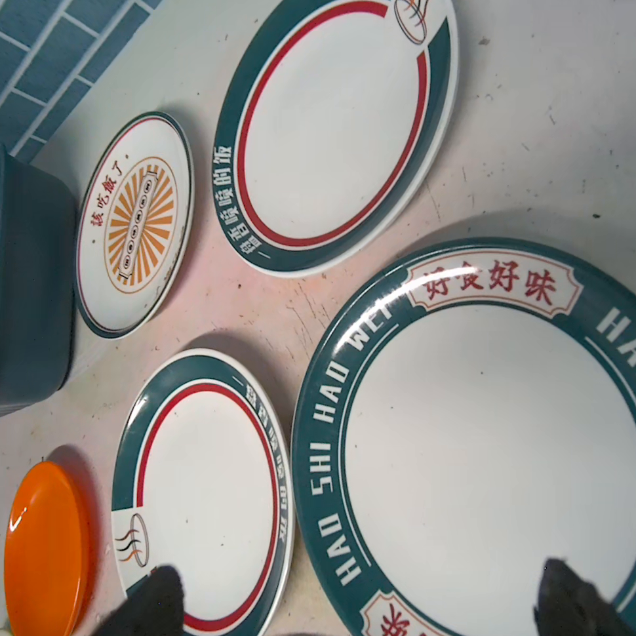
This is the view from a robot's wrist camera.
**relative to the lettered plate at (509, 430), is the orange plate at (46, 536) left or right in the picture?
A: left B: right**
A: left

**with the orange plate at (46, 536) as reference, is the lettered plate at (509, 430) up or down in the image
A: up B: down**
A: up

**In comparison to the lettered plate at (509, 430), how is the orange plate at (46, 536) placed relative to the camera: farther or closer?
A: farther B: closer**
A: farther

